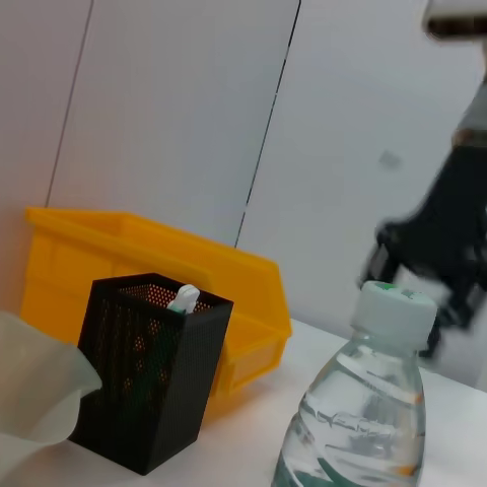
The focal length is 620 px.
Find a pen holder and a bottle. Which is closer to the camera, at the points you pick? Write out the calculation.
Pen holder: at (154, 354), depth ≈ 39.3 cm
Bottle: at (355, 433), depth ≈ 23.5 cm
Depths: 23.5 < 39.3
Answer: bottle
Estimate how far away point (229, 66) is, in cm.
78.1
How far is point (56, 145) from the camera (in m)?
0.558
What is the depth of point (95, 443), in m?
0.409
